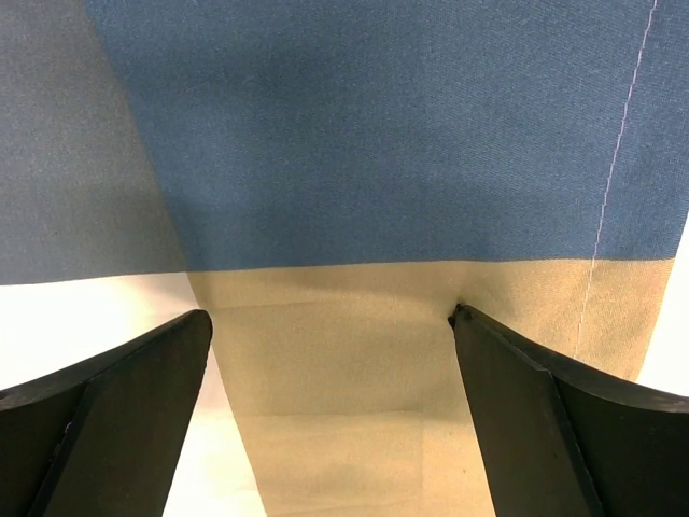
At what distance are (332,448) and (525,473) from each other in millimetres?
112

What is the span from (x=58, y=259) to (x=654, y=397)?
0.583ft

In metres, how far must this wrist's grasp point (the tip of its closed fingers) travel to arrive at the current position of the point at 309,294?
0.011

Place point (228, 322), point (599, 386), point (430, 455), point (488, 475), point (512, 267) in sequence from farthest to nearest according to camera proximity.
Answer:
point (430, 455) > point (228, 322) > point (512, 267) > point (488, 475) > point (599, 386)

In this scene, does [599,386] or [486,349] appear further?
[486,349]

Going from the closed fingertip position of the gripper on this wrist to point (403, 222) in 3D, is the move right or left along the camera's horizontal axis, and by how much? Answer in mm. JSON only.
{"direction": "right", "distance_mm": 23}

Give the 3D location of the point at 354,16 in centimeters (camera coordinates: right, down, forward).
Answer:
(0.2, -6.2, 10.8)

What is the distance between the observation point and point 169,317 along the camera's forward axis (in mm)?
161

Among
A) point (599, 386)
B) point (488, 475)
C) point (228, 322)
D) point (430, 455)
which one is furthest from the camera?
point (430, 455)

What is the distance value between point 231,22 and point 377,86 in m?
0.042

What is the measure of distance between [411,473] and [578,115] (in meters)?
0.158

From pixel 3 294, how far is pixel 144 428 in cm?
10.9

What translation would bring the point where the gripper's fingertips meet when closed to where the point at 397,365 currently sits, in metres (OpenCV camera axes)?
(0.024, 0.020, 0.011)

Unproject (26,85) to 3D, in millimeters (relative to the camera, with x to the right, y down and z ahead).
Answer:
(-95, -52, 124)

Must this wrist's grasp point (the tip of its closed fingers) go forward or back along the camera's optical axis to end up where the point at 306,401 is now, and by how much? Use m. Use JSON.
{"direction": "forward", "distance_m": 0.025}

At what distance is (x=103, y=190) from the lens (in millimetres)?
138

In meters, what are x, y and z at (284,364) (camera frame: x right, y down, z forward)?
(-0.024, 0.040, 0.166)

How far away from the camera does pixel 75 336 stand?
0.171 meters

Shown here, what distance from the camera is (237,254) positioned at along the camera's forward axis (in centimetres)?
14.5

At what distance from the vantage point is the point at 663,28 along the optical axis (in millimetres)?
103

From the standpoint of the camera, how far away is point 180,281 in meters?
0.153

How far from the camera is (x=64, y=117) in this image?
128 millimetres

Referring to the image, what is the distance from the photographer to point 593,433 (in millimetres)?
65

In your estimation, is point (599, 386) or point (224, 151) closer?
point (599, 386)

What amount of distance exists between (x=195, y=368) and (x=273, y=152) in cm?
7.1

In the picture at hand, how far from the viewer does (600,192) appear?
12.3 centimetres

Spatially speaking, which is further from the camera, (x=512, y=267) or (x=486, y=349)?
(x=512, y=267)
